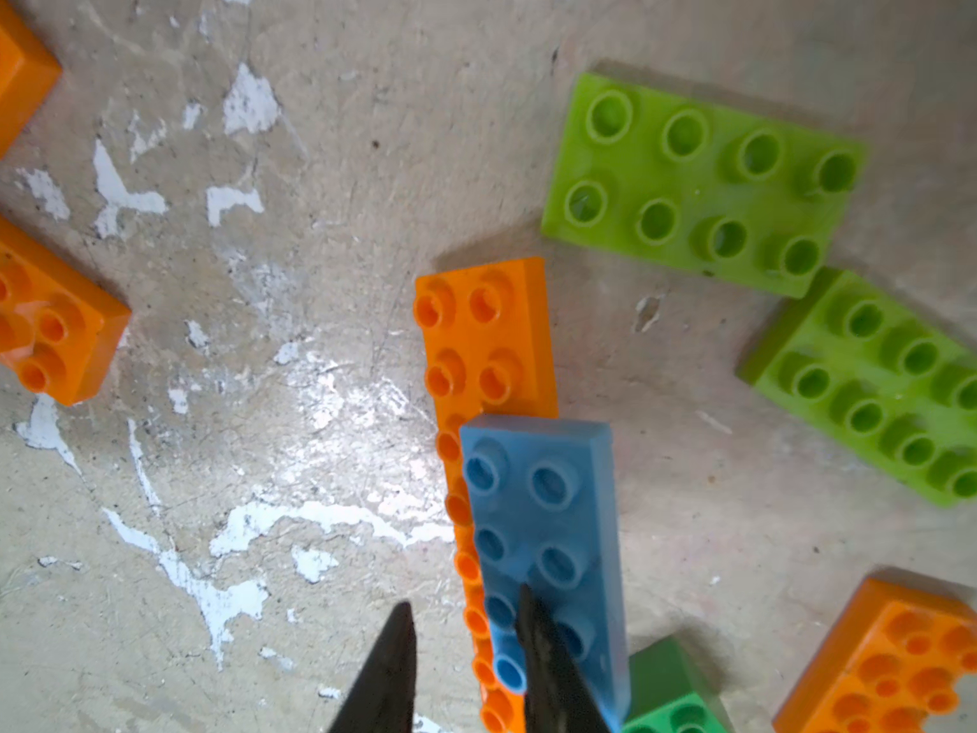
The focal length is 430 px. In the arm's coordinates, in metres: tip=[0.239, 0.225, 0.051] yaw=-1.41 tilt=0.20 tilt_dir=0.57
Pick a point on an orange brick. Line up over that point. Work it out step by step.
Orange brick: at (907, 638)
Spot straight below the gripper: (473, 559)
Offset right in the image ~ 0.124 m
Offset up in the image ~ -0.024 m
Image right, in the arm's axes = (cos(yaw), sin(yaw)) = (cos(-1.41), sin(-1.41)) = (0.160, -0.987)
Image up, in the arm's axes = (-sin(yaw), cos(yaw)) = (0.987, 0.160)
Move = offset right * image right + offset up * image up = 0.124 * (0.160, -0.987) + (-0.024) * (0.987, 0.160) = (-0.004, -0.126) m
Goal = tip + move = (0.239, 0.225) + (-0.004, -0.126) = (0.235, 0.099) m
Distance to move = sqrt((-0.004)**2 + (-0.126)**2) = 0.126 m
Lined up before the move (within 0.02 m)? 0.126 >= 0.02, so no
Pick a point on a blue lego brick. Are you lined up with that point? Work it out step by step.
Blue lego brick: at (537, 466)
Spot straight below the gripper: (473, 559)
Offset right in the image ~ 0.013 m
Offset up in the image ~ 0.038 m
Image right, in the arm's axes = (cos(yaw), sin(yaw)) = (cos(-1.41), sin(-1.41)) = (0.160, -0.987)
Image up, in the arm's axes = (-sin(yaw), cos(yaw)) = (0.987, 0.160)
Move = offset right * image right + offset up * image up = 0.013 * (0.160, -0.987) + 0.038 * (0.987, 0.160) = (0.040, -0.007) m
Goal = tip + move = (0.239, 0.225) + (0.040, -0.007) = (0.279, 0.218) m
Distance to move = sqrt(0.040**2 + (-0.007)**2) = 0.041 m
Lined up (within 0.02 m)? 0.041 >= 0.02, so no
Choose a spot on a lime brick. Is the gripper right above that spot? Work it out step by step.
Lime brick: at (690, 184)
Spot straight below the gripper: (473, 559)
Offset right in the image ~ 0.047 m
Offset up in the image ~ 0.088 m
Image right, in the arm's axes = (cos(yaw), sin(yaw)) = (cos(-1.41), sin(-1.41)) = (0.160, -0.987)
Image up, in the arm's axes = (-sin(yaw), cos(yaw)) = (0.987, 0.160)
Move = offset right * image right + offset up * image up = 0.047 * (0.160, -0.987) + 0.088 * (0.987, 0.160) = (0.094, -0.032) m
Goal = tip + move = (0.239, 0.225) + (0.094, -0.032) = (0.333, 0.193) m
Distance to move = sqrt(0.094**2 + (-0.032)**2) = 0.099 m
Lined up (within 0.02 m)? 0.099 >= 0.02, so no
